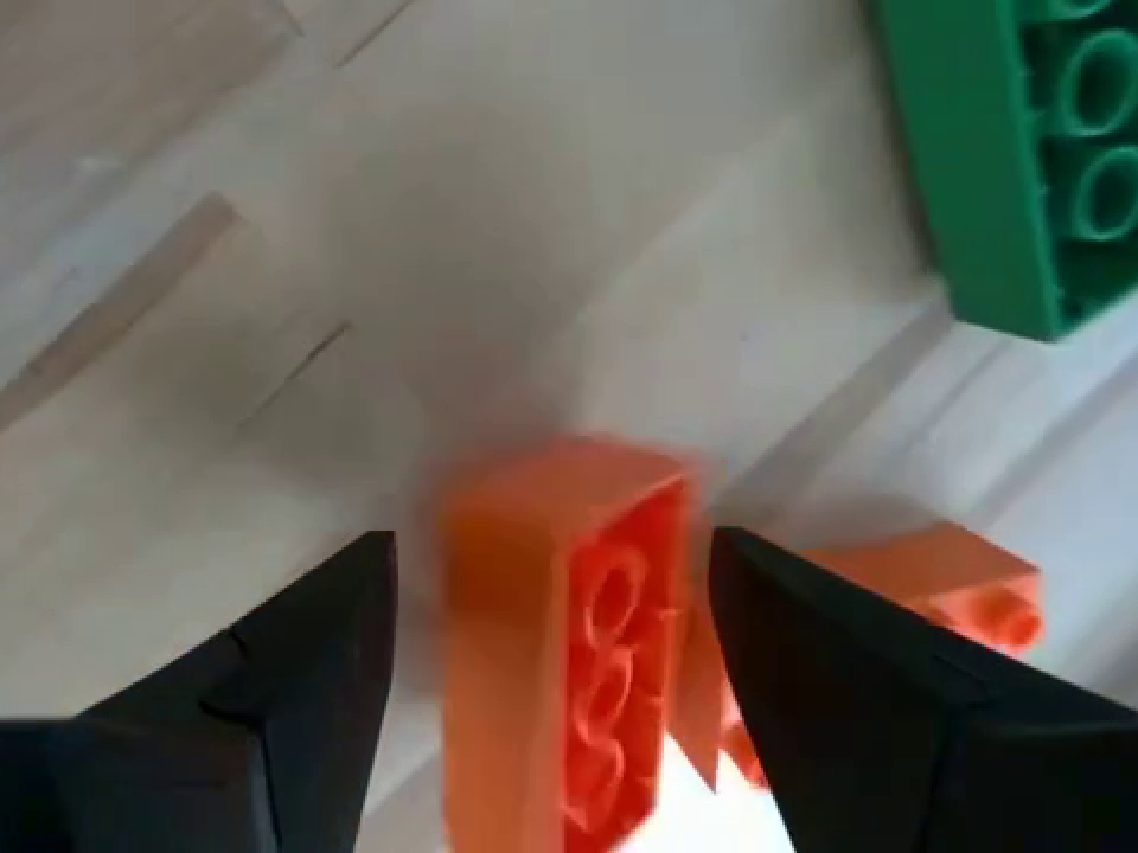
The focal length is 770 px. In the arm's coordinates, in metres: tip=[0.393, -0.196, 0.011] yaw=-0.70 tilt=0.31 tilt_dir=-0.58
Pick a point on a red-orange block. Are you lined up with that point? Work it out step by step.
Red-orange block: at (565, 638)
Going straight down, the gripper lands at: (563, 557)
Gap right in the image ~ -0.003 m
Gap up in the image ~ -0.005 m
Image right, in the arm's axes = (cos(yaw), sin(yaw)) = (cos(-0.70), sin(-0.70)) = (0.765, -0.644)
Image up, in the arm's axes = (-sin(yaw), cos(yaw)) = (0.644, 0.765)
Move = gap right * image right + gap up * image up = -0.003 * (0.765, -0.644) + (-0.005) * (0.644, 0.765) = (-0.006, -0.002) m
New position = tip + move = (0.393, -0.196) + (-0.006, -0.002) = (0.387, -0.198) m
Distance to move = sqrt((-0.006)**2 + (-0.002)**2) = 0.006 m
Lined up (within 0.02 m)? 0.006 < 0.02, so yes
